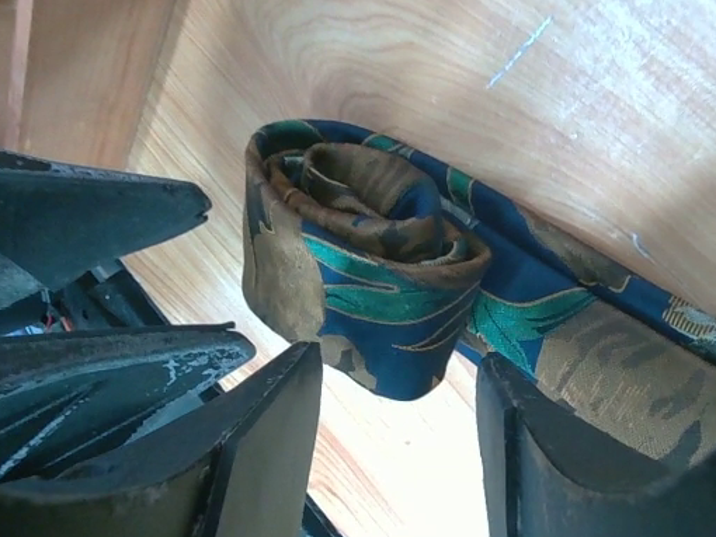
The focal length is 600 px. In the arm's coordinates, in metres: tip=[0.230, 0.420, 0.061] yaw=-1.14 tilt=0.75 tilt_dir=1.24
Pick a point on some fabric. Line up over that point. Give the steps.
Fabric: pixel (406, 271)
Going straight down, the gripper lands at: (403, 352)
Offset right in the picture ≈ 0.003 m
Offset up in the picture ≈ 0.023 m
Picture right, in the arm's axes = (cos(yaw), sin(yaw)) = (cos(-1.14), sin(-1.14)) = (0.418, -0.909)
Picture up, in the arm's axes = (-sin(yaw), cos(yaw)) = (0.909, 0.418)
Move = offset right × picture right + offset up × picture up = 0.003 × (0.418, -0.909) + 0.023 × (0.909, 0.418) = (0.022, 0.007) m
Goal = tip + move = (0.230, 0.420) + (0.022, 0.007) = (0.252, 0.427) m
Length of the move = √(0.022² + 0.007²) = 0.023 m
Lined up to begin with (within 0.02 m)? 0.023 ≥ 0.02, so no
